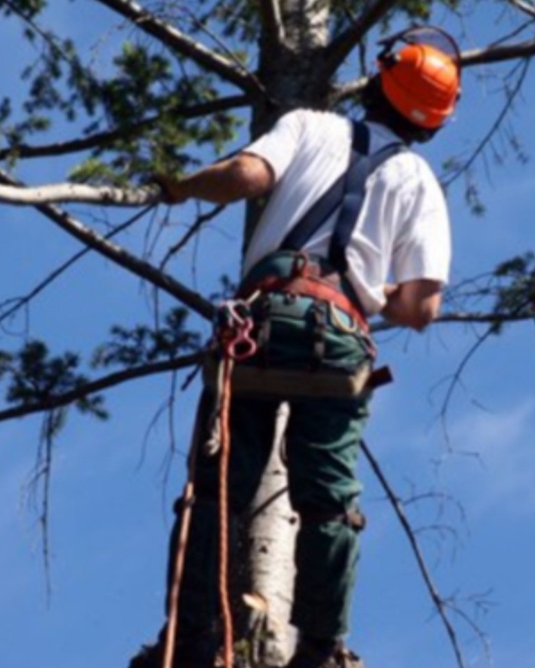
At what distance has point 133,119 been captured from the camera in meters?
20.1

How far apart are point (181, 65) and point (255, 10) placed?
411mm

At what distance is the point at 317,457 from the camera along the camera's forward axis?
1417cm

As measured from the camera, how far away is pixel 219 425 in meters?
13.9

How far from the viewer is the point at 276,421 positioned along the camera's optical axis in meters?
14.5

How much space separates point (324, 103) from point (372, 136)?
127 inches

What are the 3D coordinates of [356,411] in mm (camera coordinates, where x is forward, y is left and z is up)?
(14376, -277, -240)

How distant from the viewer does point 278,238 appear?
14.3 m

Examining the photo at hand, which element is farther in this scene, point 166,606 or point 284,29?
point 284,29

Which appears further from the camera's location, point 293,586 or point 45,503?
point 45,503

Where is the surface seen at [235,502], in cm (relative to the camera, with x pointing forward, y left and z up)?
(1419, 10, -52)

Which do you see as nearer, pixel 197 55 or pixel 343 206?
pixel 343 206

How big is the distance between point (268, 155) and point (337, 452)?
3.08 feet

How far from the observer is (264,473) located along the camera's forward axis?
14761mm

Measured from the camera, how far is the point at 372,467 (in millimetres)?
18705

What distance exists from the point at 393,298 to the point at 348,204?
0.45 m

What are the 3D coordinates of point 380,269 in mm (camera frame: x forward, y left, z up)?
(14482, -352, 201)

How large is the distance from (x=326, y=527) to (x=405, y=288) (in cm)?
88

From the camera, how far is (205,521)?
14004 mm

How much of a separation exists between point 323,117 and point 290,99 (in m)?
3.05

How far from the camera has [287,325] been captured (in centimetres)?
1405
